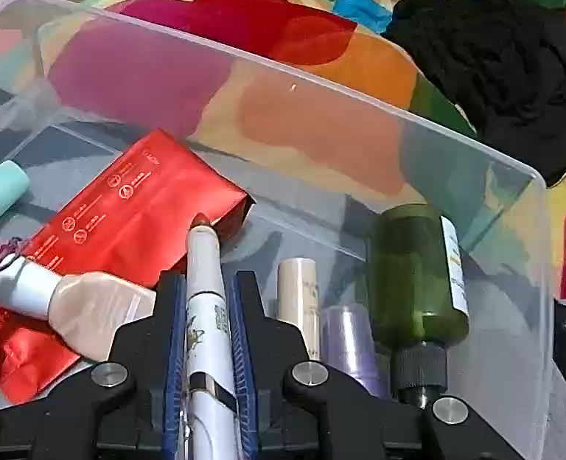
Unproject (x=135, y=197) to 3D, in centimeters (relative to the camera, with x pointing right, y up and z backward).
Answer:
(-6.0, 1.3, -17.8)

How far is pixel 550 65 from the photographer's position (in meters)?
0.50

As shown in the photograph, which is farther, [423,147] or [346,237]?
[346,237]

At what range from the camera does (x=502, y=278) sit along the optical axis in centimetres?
16.0

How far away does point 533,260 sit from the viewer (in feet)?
0.46

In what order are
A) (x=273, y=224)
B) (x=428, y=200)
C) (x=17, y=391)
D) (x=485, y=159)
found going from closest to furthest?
(x=17, y=391) → (x=485, y=159) → (x=428, y=200) → (x=273, y=224)

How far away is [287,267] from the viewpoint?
0.17 m

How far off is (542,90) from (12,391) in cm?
60.7

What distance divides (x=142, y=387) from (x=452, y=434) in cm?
5.6

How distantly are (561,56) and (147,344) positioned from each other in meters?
0.64

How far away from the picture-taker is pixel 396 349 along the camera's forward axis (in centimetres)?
16.1

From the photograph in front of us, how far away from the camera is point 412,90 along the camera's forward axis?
15.04 inches

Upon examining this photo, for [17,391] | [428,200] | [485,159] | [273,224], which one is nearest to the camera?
[17,391]

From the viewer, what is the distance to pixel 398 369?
0.15 m

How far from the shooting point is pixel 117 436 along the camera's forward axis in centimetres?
6.8

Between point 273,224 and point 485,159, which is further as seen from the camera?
point 273,224

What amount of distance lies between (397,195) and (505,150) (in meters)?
0.34

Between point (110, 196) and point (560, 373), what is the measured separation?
22.5cm

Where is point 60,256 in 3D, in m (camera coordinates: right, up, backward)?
(-0.087, -0.012, -0.165)

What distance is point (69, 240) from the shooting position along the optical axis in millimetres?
169

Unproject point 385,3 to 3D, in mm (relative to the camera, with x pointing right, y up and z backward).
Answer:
(156, 312, -578)

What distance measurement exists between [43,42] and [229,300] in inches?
7.02

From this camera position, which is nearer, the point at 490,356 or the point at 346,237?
the point at 490,356
